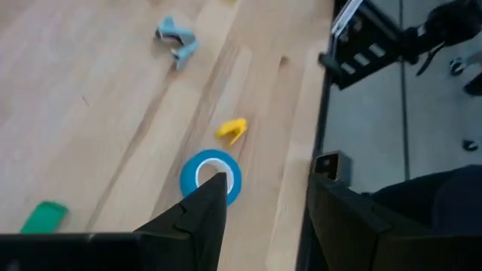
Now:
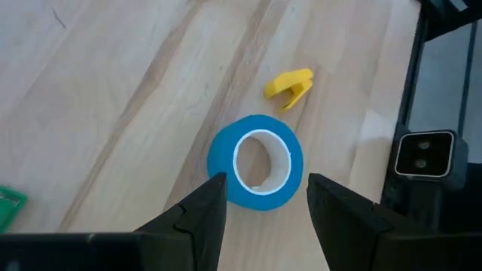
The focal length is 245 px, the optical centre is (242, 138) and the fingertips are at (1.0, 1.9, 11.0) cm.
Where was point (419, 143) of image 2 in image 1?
[324, 161]
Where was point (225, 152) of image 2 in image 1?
[190, 173]
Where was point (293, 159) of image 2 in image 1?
[235, 177]
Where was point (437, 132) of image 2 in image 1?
[333, 152]
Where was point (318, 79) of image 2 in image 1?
[253, 122]
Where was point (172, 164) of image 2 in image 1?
[157, 184]
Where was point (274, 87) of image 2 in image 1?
[222, 130]
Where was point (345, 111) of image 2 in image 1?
[273, 142]
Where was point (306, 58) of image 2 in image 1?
[243, 109]
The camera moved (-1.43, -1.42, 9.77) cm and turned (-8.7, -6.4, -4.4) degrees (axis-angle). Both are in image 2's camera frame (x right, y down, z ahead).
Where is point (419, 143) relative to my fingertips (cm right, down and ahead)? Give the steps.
In image 1: (324, 161)
Lens distortion: small
With the camera's turn undone = (324, 161) rotated by (8.7, 6.4, 4.4) degrees = (355, 131)
Shift in x = 355 - 419 = -64 px
Pixels from centre = 355 - 242 = 113 px
Depth = (focal length × move right - pixels from centre × move ahead) / shift = (245 × (-1.43) - 113 × 9.77) / (-64) = (-350.35 - 1104.01) / (-64) = -1454.36 / (-64) = 22.7 cm
Right of the camera ≈ 16.6 cm
Down from the camera ≈ 0.5 cm
From the fingertips = (right, down, depth) - fingertips = (16.6, 0.5, 22.7) - (1.0, 1.9, 11.0) = (15.6, -1.4, 11.7) cm
Between the fingers? no
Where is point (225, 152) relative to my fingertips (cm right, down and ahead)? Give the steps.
In image 1: (190, 173)
Lens distortion: small
With the camera's turn undone = (190, 173) rotated by (8.7, 6.4, 4.4) degrees = (217, 132)
Shift in y = 132 - 152 = -20 px
Pixels from centre = 132 - 138 = -6 px
Depth = (focal length × move down - pixels from centre × move ahead) / shift = (245 × (-1.42) - (-6) × 9.77) / (-20) = (-347.9 - (-58.62)) / (-20) = -289.28 / (-20) = 14.5 cm
Right of the camera = (x - centre x) × depth / focal length = (225 - 242) × 14.5 / 245 = -1.0 cm
Down from the camera = (y - centre y) × depth / focal length = (152 - 138) × 14.5 / 245 = 0.8 cm
From the fingertips = (right, down, depth) - fingertips = (-1.0, 0.8, 14.5) - (1.0, 1.9, 11.0) = (-2.0, -1.1, 3.5) cm
Between the fingers? no
